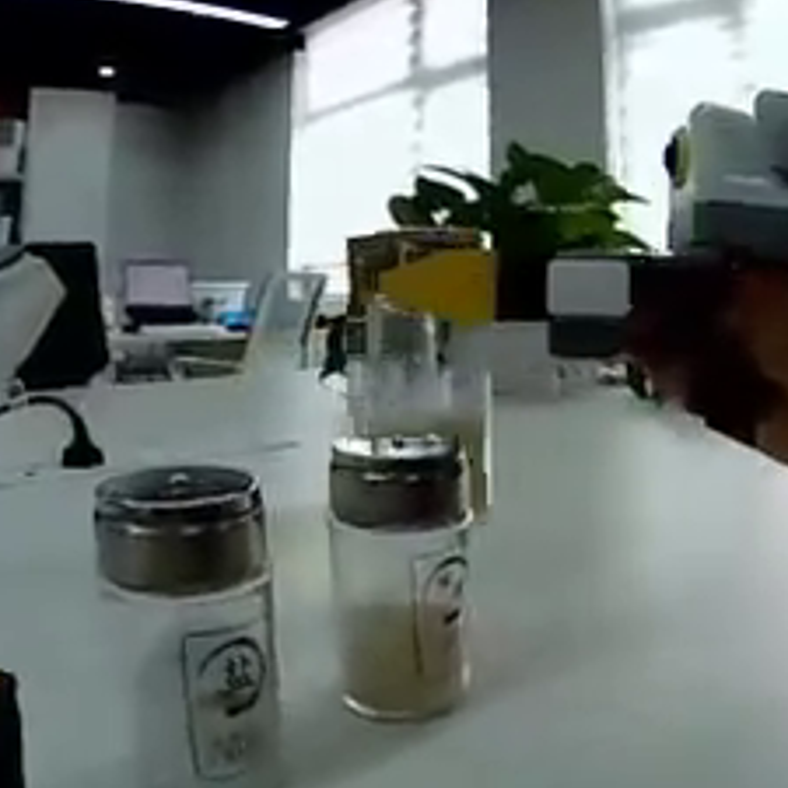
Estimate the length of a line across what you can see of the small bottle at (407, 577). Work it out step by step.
Real size ≈ 4.0 cm
Edge pixels: (334, 577), (464, 577)
Size in the image = 464 - 334 = 130 px
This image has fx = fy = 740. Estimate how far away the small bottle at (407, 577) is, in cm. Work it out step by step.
Distance from the camera = focal length · real size / size in the image = 740 · 4.0 / 130 = 22.8 cm
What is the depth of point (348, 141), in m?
4.009
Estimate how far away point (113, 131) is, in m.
4.954
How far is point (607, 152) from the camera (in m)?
2.724
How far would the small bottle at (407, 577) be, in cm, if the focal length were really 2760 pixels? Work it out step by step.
Distance from the camera = focal length · real size / size in the image = 2760 · 4.0 / 130 = 84.9 cm
